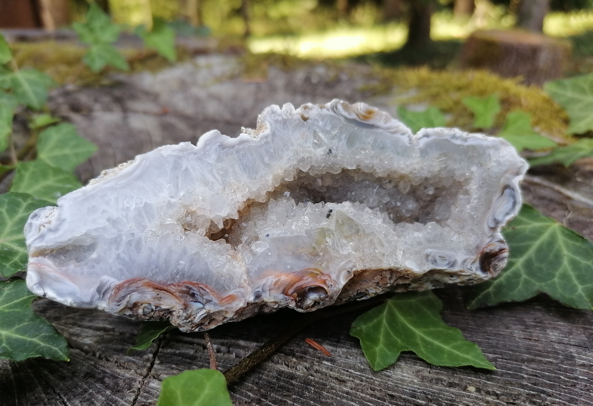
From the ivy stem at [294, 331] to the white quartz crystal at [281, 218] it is 2.9 centimetres.
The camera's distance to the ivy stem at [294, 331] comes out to 12.5 centimetres.
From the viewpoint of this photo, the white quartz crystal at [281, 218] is 12.5 centimetres away.
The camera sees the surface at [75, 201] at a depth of 11.3 centimetres.
